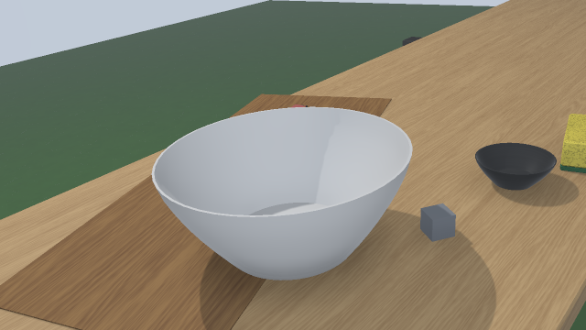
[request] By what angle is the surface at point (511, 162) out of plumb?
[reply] 39 deg
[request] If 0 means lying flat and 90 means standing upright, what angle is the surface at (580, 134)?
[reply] 0 deg
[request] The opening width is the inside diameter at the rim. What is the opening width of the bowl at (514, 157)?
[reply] 8.3 cm
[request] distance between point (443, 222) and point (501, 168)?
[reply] 16.7 cm
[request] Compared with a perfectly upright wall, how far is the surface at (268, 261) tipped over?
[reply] 32 deg
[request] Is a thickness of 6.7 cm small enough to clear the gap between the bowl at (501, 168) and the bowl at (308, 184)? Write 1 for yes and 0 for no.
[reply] 1
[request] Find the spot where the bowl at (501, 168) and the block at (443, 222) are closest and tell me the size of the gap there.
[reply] 8.5 cm
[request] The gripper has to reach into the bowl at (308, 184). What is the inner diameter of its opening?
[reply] 23.9 cm
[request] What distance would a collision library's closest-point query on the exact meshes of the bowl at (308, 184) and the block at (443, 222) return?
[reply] 4.2 cm
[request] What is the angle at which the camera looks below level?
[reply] 25 deg
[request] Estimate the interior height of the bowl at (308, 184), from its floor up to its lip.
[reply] 9.6 cm
